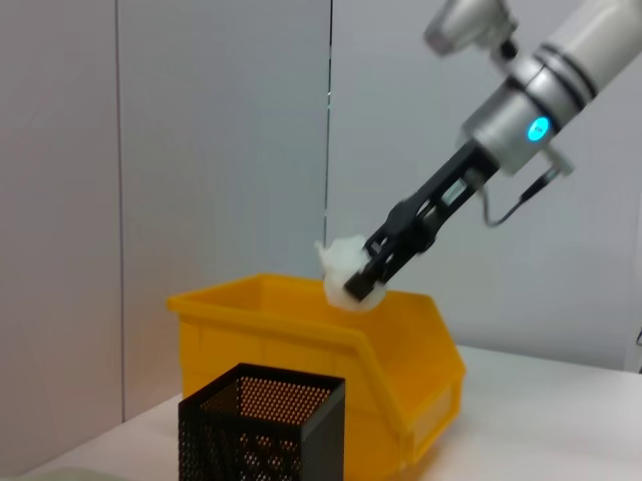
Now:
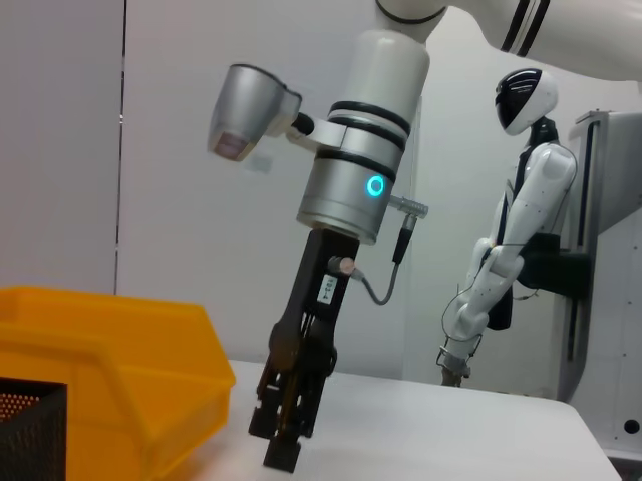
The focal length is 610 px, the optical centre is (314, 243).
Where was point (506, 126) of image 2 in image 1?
out of view
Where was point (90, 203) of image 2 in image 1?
[303, 192]
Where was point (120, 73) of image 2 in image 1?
[327, 61]
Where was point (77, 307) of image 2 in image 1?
[313, 294]
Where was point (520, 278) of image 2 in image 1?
out of view
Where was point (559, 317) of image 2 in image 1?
out of view
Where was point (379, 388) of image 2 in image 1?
[603, 379]
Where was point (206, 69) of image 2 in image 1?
[409, 54]
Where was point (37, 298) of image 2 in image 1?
[277, 285]
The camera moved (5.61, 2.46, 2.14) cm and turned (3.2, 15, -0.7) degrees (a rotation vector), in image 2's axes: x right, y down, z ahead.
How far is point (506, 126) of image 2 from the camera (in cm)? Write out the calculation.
In image 1: out of view, so can't triangulate
Depth by eye ≈ 200.4 cm
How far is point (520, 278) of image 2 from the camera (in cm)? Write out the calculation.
In image 1: out of view, so can't triangulate
Depth by eye ≈ 202.5 cm
